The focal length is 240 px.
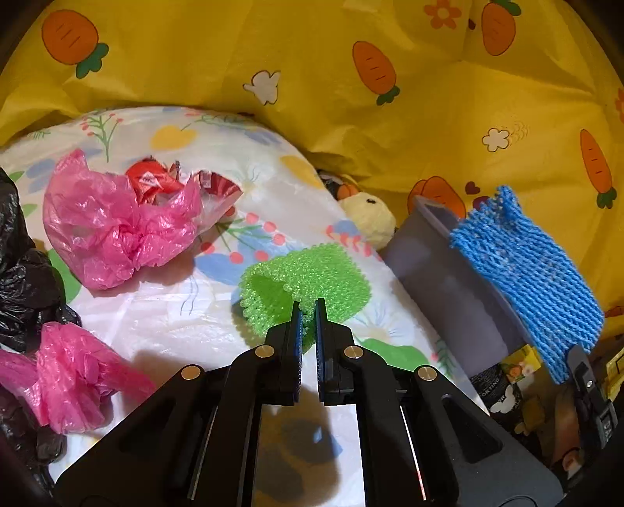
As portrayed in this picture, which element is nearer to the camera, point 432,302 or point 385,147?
point 432,302

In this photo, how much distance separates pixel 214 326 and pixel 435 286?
0.217 metres

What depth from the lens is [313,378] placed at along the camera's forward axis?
145 millimetres

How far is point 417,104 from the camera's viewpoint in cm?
44.2

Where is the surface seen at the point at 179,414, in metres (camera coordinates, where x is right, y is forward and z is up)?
(-0.037, 0.048, -0.047)

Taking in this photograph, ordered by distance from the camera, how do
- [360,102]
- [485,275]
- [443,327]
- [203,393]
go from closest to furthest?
[203,393]
[485,275]
[443,327]
[360,102]

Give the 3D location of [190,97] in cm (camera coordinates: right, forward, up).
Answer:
(-17.3, 26.5, 22.1)

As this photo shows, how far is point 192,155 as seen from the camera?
23.4cm

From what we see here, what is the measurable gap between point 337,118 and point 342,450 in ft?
1.706

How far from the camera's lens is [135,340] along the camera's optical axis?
10.8cm

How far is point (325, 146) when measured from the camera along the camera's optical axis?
0.469 metres

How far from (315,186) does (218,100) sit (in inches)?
7.82

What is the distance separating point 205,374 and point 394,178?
58.4 centimetres

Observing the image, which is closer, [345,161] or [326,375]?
[326,375]

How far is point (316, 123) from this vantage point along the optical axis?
0.419m

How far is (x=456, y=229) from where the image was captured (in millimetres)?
160

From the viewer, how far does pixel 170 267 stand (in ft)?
0.500
